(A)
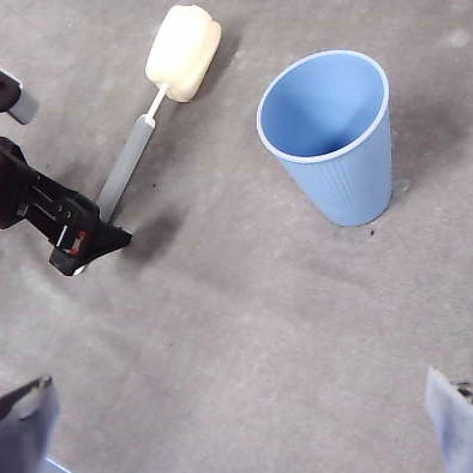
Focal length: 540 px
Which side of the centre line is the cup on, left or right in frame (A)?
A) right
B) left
A
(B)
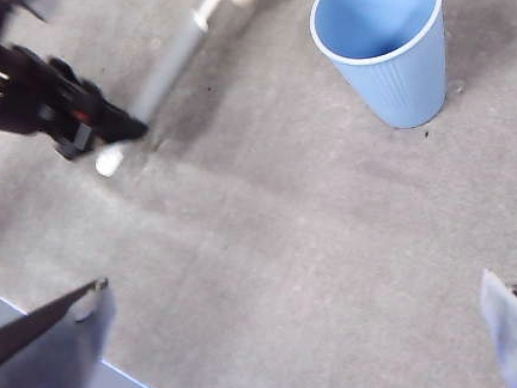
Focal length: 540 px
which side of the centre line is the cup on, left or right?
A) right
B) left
A
